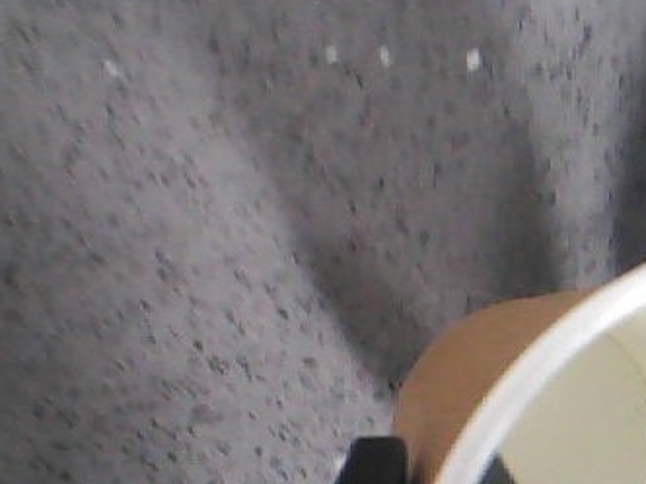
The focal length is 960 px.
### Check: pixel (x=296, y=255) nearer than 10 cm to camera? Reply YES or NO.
NO

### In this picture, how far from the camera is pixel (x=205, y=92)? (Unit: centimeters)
25.6 cm

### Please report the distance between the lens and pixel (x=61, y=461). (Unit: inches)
10.0 in

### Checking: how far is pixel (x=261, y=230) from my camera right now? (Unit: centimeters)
25.4 cm

